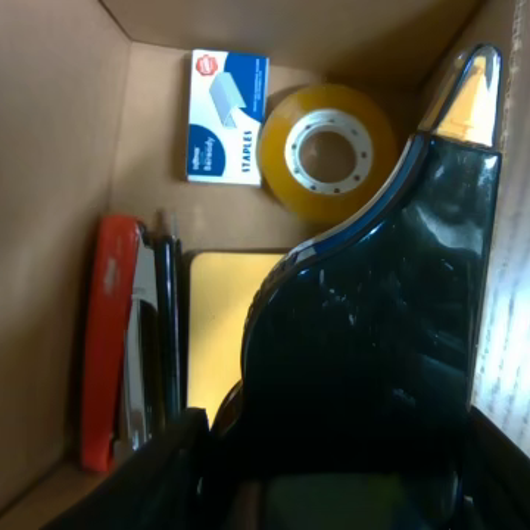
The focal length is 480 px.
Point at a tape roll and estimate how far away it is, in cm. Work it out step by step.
Location: (329, 111)
Edge pixels: (278, 198), (373, 103)
Size in pixels = sqrt((373 - 278)**2 + (198 - 103)**2) = 134 px
Real size ~ 5.4 cm
Depth = focal length * real size / size in pixels = 480 * 5.4 / 134 = 19.3 cm
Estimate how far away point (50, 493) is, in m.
0.173
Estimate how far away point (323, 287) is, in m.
0.073
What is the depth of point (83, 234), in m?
0.191
